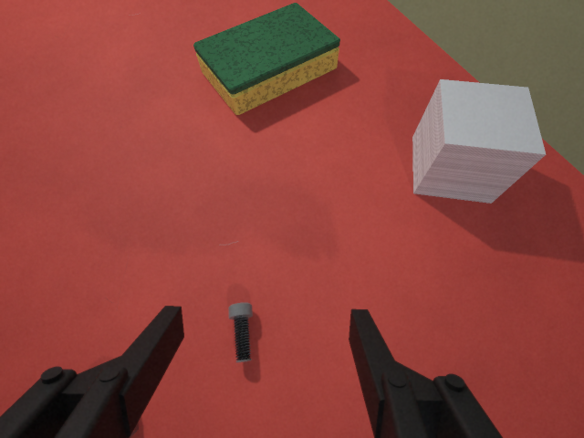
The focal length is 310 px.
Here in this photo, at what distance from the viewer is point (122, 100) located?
0.24 m

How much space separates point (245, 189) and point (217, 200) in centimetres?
2.0

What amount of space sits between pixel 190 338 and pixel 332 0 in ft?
1.06

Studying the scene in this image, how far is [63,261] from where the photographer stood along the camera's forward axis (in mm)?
181

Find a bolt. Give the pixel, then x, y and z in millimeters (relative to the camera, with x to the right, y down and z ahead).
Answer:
(241, 328), at (-25, 55, 154)

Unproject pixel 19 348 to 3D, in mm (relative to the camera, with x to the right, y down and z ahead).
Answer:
(-143, 68, 160)

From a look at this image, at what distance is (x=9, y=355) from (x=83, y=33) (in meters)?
0.28

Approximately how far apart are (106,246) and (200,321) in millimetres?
77

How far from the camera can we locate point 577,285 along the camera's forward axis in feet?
0.55

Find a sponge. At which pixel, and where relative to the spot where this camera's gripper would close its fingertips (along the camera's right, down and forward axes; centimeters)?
(267,57), offset (-0.8, -15.9, 10.5)

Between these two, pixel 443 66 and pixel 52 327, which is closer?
pixel 52 327

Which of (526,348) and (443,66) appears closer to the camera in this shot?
(526,348)

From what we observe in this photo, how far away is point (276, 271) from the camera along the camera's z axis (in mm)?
176

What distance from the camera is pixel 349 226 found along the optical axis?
0.19 metres

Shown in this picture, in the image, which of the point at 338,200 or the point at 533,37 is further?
the point at 533,37

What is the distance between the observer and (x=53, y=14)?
0.30 m

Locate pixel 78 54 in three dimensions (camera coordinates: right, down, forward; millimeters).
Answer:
(-189, -146, 270)

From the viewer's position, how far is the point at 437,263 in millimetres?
176

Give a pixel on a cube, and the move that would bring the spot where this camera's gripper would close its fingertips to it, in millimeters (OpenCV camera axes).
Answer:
(474, 140), offset (103, -80, 37)

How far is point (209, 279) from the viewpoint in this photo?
175mm
